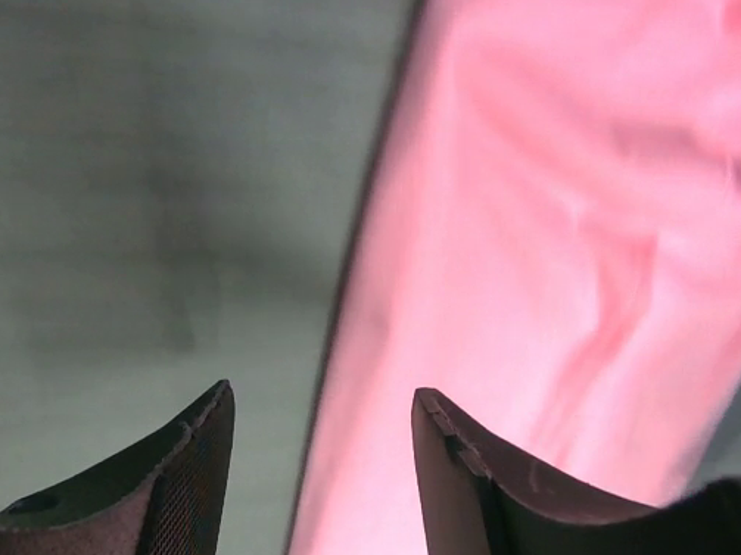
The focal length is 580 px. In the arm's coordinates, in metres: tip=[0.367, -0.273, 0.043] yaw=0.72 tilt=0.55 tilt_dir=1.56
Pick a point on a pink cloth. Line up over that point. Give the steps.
Pink cloth: pixel (582, 253)
Where the gripper would land: (291, 345)
Gap right in the image ≈ 0.105 m
Gap up in the image ≈ 0.016 m
Image right, in the arm's axes = (cos(yaw), sin(yaw)) = (cos(0.72), sin(0.72)) = (0.752, 0.659)
Image up, in the arm's axes = (-sin(yaw), cos(yaw)) = (-0.659, 0.752)
Move = gap right × image right + gap up × image up = 0.105 × (0.752, 0.659) + 0.016 × (-0.659, 0.752) = (0.068, 0.081) m
Goal = tip + move = (0.367, -0.273) + (0.068, 0.081) = (0.435, -0.192) m
Length of the move = √(0.068² + 0.081²) = 0.106 m
Already lined up (within 0.02 m)? 0.106 ≥ 0.02, so no
